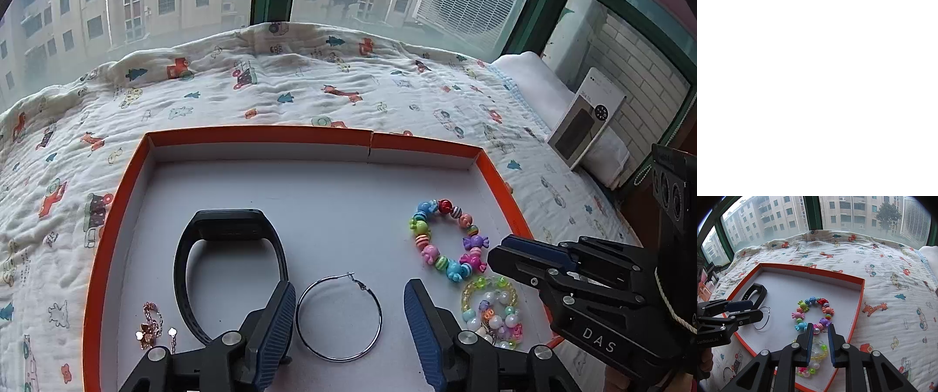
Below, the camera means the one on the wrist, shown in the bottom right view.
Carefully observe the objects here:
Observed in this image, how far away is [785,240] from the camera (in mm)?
390

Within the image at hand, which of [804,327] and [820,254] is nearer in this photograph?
[804,327]

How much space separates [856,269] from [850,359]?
21.5 centimetres

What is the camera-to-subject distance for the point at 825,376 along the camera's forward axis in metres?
0.099

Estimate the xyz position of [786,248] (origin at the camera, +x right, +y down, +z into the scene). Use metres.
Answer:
(-0.134, -0.192, 0.381)

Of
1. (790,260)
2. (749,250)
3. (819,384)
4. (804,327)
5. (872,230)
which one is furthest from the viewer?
(749,250)

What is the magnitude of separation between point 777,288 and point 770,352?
17.7cm

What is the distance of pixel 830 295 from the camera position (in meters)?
0.188

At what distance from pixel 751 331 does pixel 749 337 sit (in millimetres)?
12

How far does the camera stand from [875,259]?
0.248m

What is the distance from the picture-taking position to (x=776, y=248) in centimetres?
39.3

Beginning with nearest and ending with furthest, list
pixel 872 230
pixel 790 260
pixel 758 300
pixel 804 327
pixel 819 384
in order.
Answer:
1. pixel 819 384
2. pixel 804 327
3. pixel 758 300
4. pixel 790 260
5. pixel 872 230

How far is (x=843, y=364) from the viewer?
64 mm

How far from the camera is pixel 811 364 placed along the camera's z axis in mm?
107

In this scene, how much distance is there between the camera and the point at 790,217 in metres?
0.339

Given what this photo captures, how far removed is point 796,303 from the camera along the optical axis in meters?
0.188

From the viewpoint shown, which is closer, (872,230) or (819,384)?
(819,384)

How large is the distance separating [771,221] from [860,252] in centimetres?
42.1

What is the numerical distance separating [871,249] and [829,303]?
0.869 ft

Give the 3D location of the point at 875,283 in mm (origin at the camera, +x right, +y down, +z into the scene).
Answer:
(127, -23, 193)

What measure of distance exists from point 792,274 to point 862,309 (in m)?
0.182

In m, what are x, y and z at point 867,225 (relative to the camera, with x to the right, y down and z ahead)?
(0.207, -0.292, 0.309)

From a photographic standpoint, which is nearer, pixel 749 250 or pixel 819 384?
pixel 819 384
